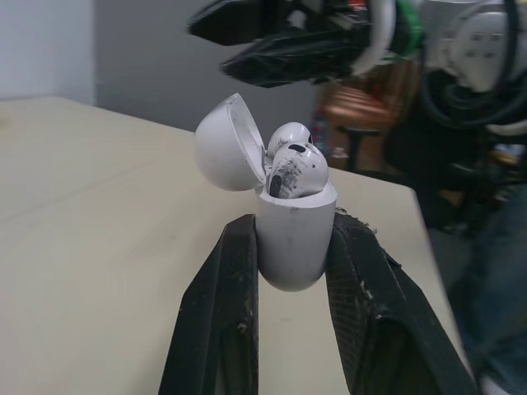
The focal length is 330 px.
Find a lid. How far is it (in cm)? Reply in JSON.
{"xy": [221, 145], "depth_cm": 7.2}
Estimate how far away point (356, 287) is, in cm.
6.4
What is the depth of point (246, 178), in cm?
7.6
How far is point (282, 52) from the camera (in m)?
0.181
